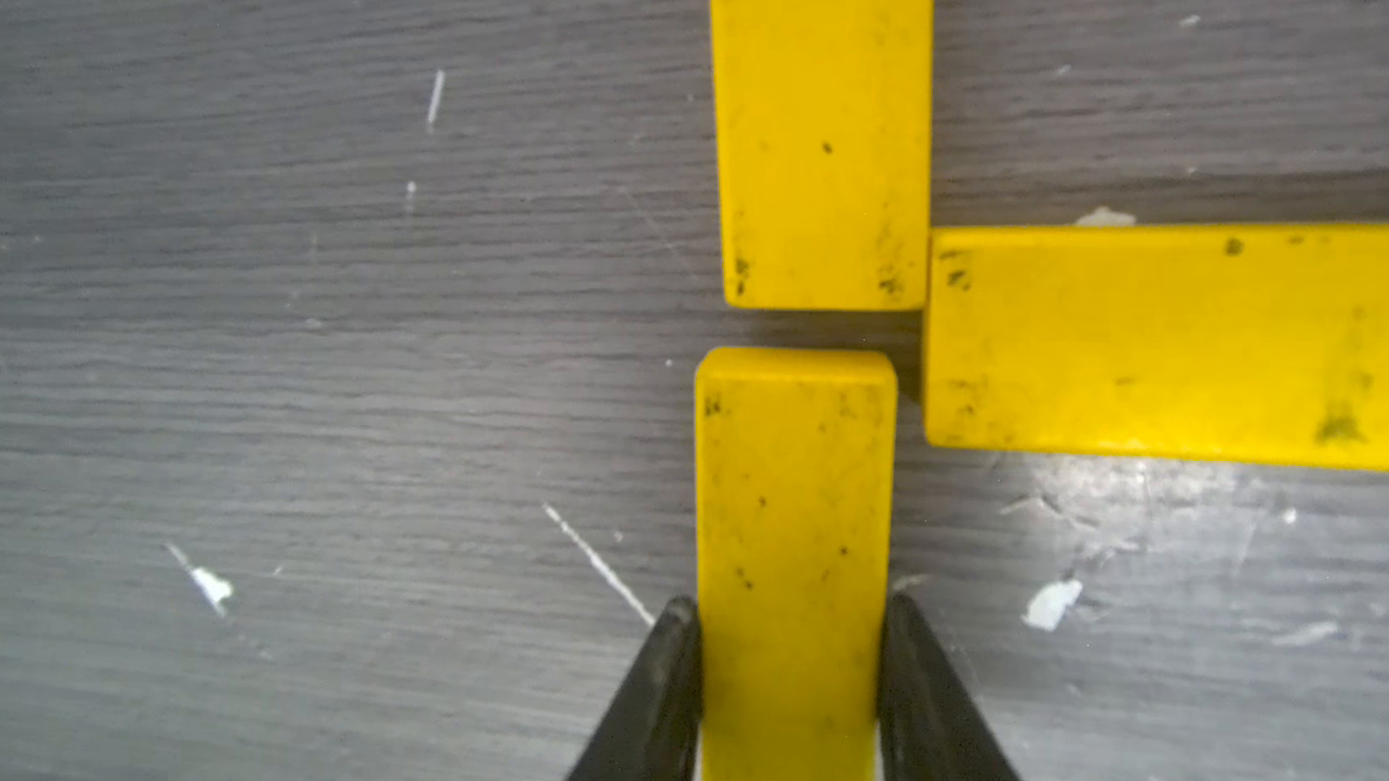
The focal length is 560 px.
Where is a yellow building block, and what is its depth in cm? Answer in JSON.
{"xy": [1365, 346], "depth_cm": 6.8}
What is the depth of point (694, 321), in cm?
9.7
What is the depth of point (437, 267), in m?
0.104
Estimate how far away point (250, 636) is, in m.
0.131
